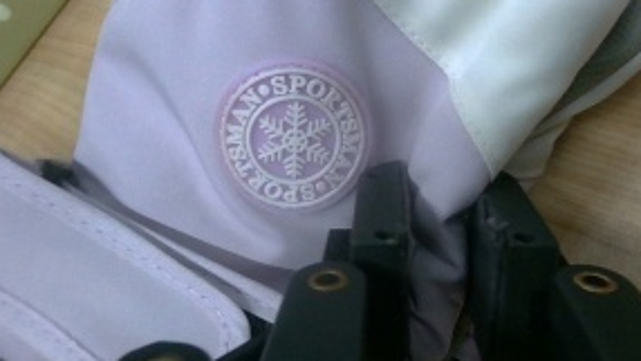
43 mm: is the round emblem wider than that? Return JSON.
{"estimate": false}
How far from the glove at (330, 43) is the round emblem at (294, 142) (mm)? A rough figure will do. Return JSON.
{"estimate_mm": 20}
